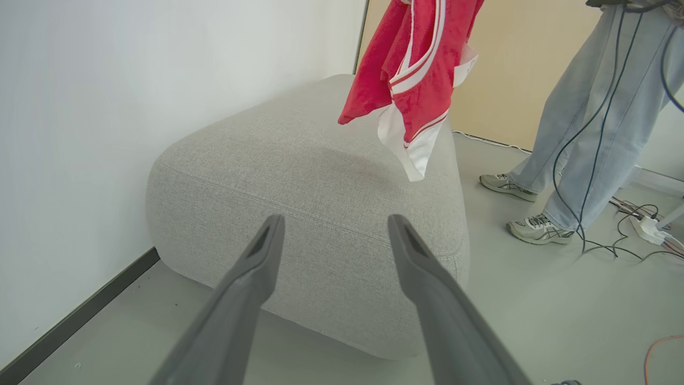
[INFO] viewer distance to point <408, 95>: 275 millimetres.
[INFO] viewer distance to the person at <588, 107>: 768 millimetres.
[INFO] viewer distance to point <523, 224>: 885 millimetres.
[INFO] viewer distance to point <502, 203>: 1079 millimetres.
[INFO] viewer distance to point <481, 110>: 1549 millimetres.
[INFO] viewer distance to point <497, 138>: 1589 millimetres.
